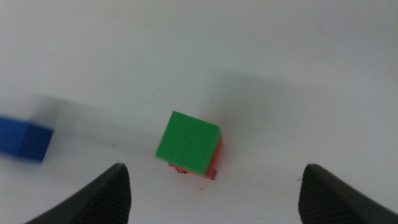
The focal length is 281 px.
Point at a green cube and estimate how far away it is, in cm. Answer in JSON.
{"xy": [188, 142], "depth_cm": 27.2}
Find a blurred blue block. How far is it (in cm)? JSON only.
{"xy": [22, 139], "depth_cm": 35.3}
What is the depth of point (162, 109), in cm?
39.4
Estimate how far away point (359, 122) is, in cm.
36.4
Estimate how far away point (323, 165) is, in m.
0.355
